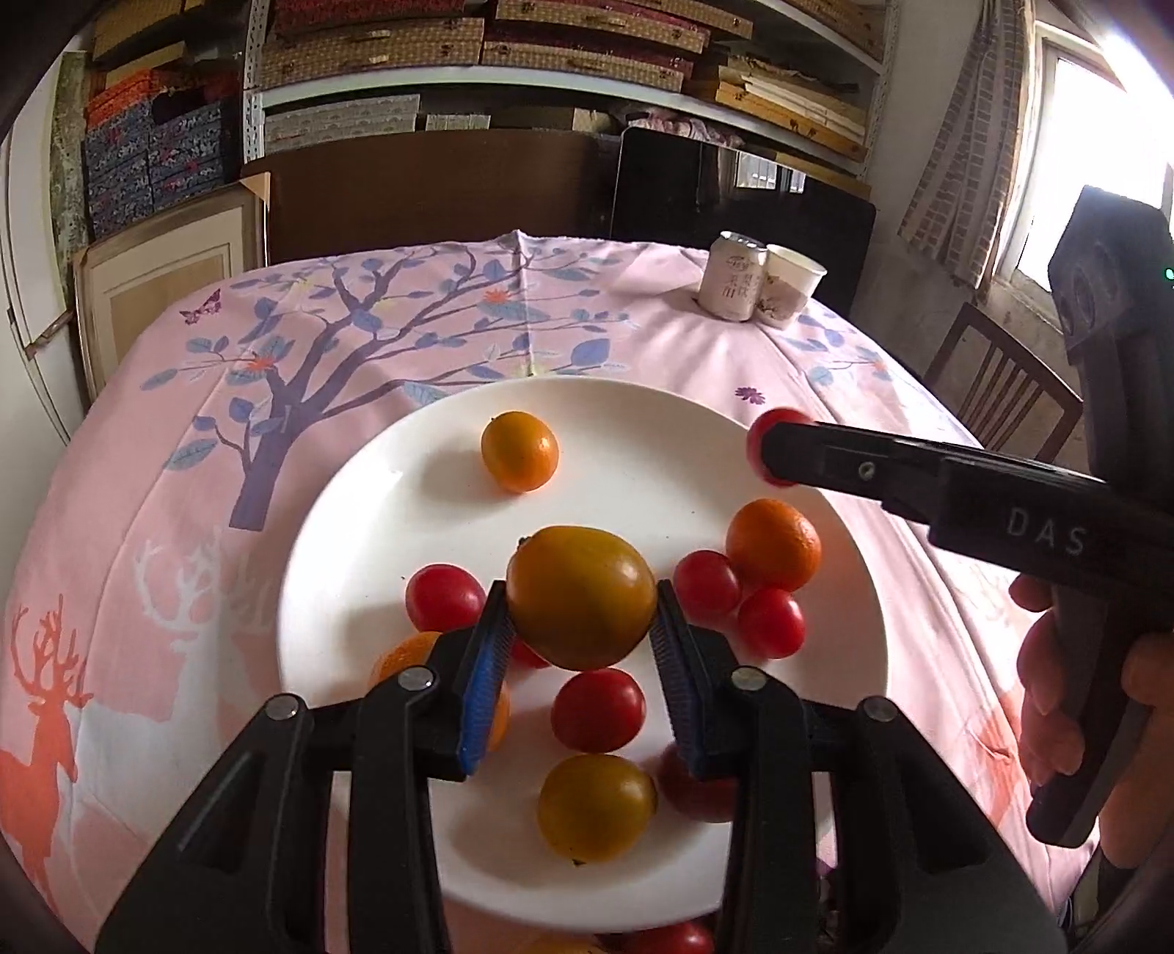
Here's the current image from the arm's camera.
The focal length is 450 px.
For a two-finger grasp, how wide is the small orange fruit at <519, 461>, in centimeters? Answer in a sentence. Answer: The true width of the small orange fruit at <519, 461> is 3.6cm.
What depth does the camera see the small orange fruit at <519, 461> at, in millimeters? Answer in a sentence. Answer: The distance from the camera to the small orange fruit at <519, 461> is 210mm.
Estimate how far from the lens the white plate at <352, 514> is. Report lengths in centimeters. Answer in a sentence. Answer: The white plate at <352, 514> lies at roughly 17.9cm from the camera.
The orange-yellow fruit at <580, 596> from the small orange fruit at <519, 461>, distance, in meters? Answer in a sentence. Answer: The Euclidean distance from the orange-yellow fruit at <580, 596> to the small orange fruit at <519, 461> measures 0.122m.
